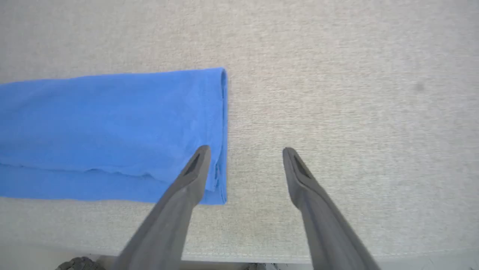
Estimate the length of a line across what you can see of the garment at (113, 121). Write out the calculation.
True size ~ 13.1 cm
Edges: (113, 74), (113, 199)
Size in pixels = 199 - 74 = 125 px
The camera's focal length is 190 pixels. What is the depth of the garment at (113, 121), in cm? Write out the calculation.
Distance from the camera = focal length * true size / size in pixels = 190 * 13.1 / 125 = 19.9 cm
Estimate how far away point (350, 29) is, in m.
0.183
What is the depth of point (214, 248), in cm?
18.5
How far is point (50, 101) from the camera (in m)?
0.196
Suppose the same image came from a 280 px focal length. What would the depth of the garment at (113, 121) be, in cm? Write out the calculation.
Distance from the camera = focal length * true size / size in pixels = 280 * 13.1 / 125 = 29.3 cm
